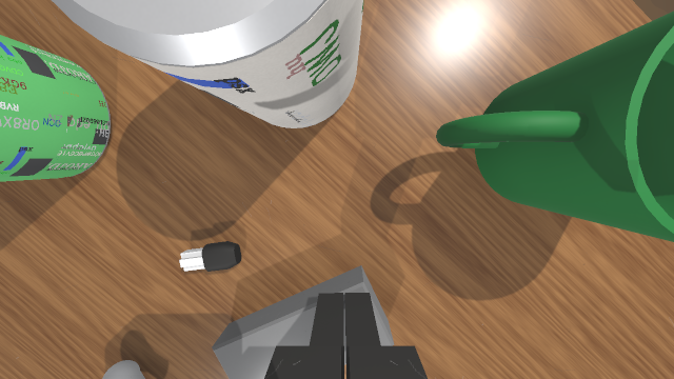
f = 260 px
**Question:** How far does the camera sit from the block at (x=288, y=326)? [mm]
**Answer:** 145 mm

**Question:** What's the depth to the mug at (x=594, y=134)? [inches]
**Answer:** 3.1 in

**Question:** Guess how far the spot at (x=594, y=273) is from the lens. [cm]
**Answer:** 16.0 cm

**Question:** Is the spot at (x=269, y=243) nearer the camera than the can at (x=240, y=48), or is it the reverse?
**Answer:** The can at (x=240, y=48)

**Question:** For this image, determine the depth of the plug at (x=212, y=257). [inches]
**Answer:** 6.1 in

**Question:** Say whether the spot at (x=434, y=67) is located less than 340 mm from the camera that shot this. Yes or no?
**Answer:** Yes

